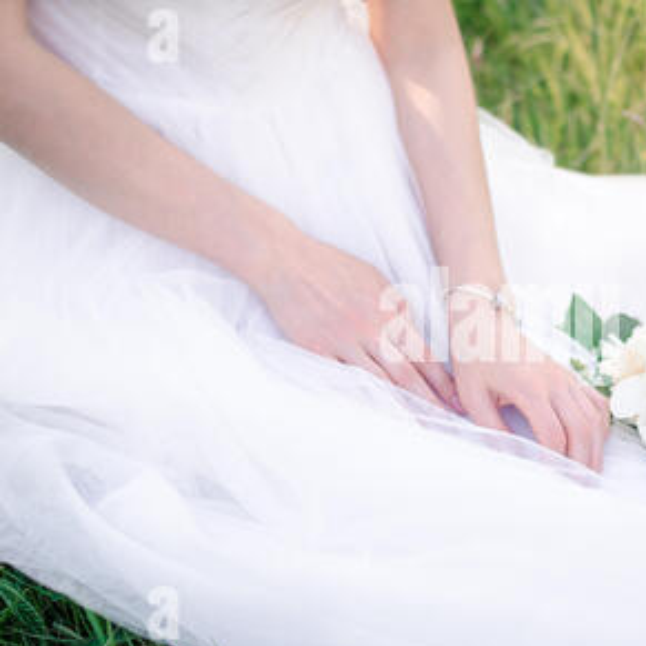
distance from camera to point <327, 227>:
1.23m.
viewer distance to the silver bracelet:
1.19m.
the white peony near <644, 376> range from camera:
1.10m.
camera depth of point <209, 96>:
1.22m.
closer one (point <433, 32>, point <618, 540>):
Point <618, 540>.
